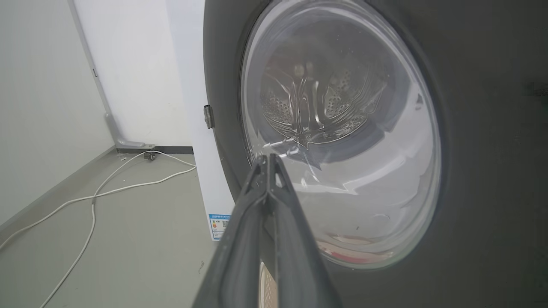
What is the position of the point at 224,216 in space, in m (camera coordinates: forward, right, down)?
(0.600, -0.135, 0.198)

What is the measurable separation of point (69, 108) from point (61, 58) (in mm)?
208

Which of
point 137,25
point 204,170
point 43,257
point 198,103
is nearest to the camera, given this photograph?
point 198,103

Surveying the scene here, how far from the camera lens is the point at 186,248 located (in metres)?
0.68

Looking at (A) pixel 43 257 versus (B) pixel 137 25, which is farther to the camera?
(B) pixel 137 25

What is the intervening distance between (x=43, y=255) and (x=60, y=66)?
73.2cm

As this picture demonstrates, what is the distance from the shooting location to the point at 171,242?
696 mm

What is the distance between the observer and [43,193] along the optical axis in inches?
31.51

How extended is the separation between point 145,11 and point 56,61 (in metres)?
0.42

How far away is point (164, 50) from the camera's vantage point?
933 mm

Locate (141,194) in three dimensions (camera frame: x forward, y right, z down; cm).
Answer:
(91.4, -57.4, 20.6)

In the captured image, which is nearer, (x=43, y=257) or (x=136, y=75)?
(x=43, y=257)

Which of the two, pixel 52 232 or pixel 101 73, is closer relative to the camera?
pixel 52 232

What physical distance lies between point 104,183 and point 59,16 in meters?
0.74

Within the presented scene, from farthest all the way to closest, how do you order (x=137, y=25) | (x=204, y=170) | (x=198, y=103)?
(x=137, y=25)
(x=204, y=170)
(x=198, y=103)

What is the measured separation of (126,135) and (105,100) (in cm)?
21.2

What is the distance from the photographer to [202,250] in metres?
0.66

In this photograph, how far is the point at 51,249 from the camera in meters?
0.67

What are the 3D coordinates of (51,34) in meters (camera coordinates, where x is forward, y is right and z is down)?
(0.781, -0.879, -0.453)

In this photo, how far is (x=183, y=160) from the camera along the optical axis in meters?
1.16

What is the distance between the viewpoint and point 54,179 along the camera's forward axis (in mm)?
842

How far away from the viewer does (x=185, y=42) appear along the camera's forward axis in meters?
0.39

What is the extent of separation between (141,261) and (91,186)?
0.57 meters
